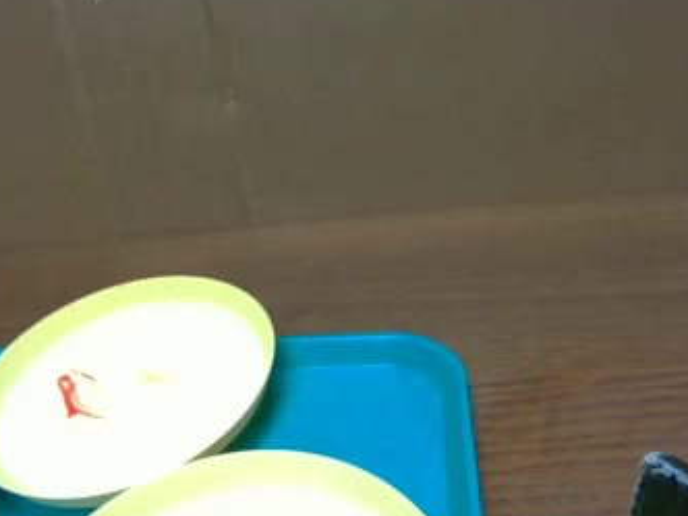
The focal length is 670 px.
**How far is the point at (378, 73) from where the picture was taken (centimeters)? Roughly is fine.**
59 cm

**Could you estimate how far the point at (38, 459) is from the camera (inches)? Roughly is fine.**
15 in

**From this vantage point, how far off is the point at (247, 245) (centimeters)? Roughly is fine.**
61 cm

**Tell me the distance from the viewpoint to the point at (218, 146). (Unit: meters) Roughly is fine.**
0.63 m

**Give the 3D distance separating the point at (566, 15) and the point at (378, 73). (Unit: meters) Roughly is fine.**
0.16 m

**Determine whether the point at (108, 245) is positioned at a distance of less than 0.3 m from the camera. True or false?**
false

